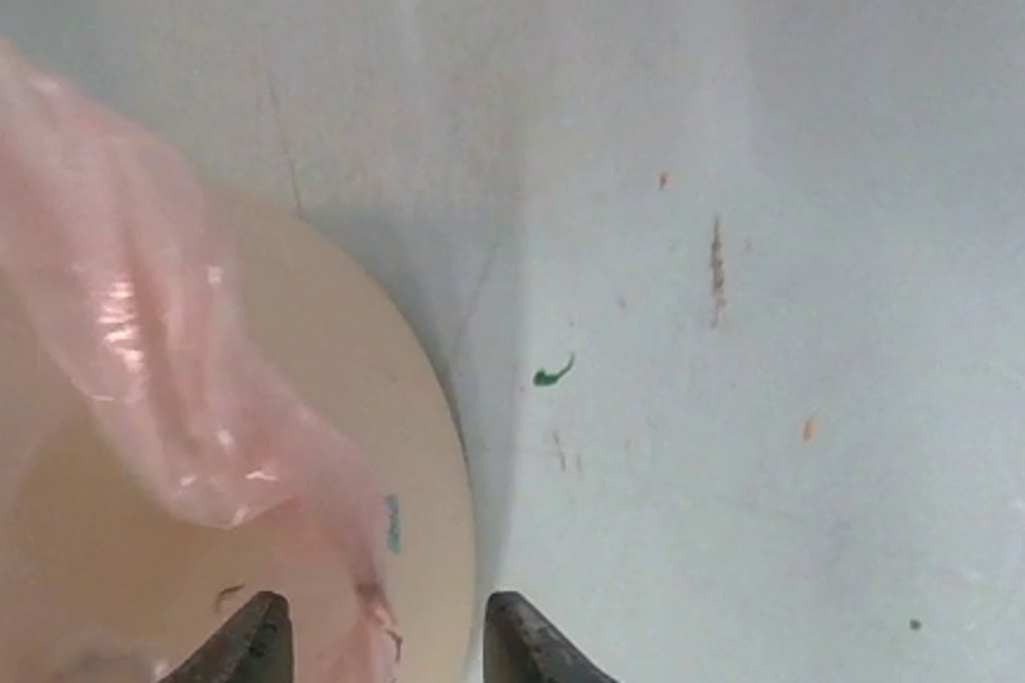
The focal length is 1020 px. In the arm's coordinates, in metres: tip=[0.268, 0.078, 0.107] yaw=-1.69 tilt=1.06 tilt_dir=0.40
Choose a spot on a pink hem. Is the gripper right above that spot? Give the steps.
Pink hem: at (196, 432)
Spot straight below the gripper: (685, 552)
Offset right in the image ≈ -0.021 m
Offset up in the image ≈ 0.026 m
Image right, in the arm's axes = (cos(yaw), sin(yaw)) = (cos(-1.69), sin(-1.69)) = (-0.119, -0.993)
Image up, in the arm's axes = (-sin(yaw), cos(yaw)) = (0.993, -0.119)
Move = offset right × image right + offset up × image up = -0.021 × (-0.119, -0.993) + 0.026 × (0.993, -0.119) = (0.028, 0.018) m
New position = tip + move = (0.268, 0.078) + (0.028, 0.018) = (0.296, 0.096) m
Length of the move = √(0.028² + 0.018²) = 0.033 m
Lined up (within 0.02 m)? 0.033 ≥ 0.02, so no
